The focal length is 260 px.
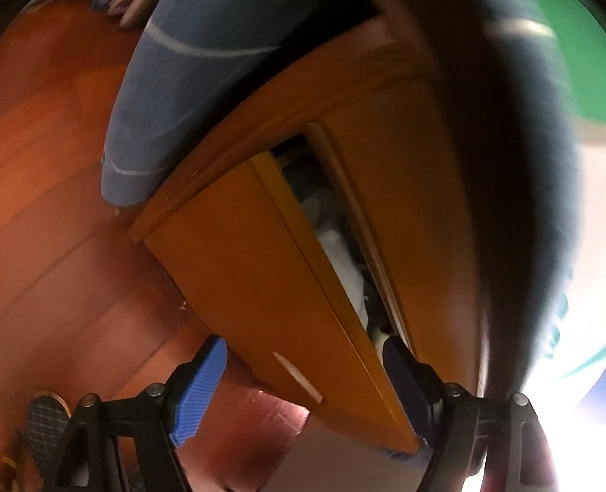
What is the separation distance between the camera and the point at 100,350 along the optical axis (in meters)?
0.277

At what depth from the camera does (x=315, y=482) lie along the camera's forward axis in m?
0.324

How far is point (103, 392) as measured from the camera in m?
0.259

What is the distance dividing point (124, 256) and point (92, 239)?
6.4cm

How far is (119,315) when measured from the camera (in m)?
0.313

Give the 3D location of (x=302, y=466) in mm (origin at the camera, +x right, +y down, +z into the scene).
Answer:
(-2, 438, 367)

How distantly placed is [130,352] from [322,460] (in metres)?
0.408

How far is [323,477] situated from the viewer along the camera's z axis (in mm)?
329

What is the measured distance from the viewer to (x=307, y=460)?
37.5cm

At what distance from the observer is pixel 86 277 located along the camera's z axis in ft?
0.924

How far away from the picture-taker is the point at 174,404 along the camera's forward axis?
0.212 ft

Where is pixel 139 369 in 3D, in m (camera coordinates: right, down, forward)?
(-0.270, 0.196, 0.318)

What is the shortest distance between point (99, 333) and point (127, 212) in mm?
200

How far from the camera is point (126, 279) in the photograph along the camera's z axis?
1.096ft

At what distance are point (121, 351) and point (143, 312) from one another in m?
0.078

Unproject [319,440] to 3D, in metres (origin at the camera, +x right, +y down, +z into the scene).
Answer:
(0.034, 0.396, 0.406)
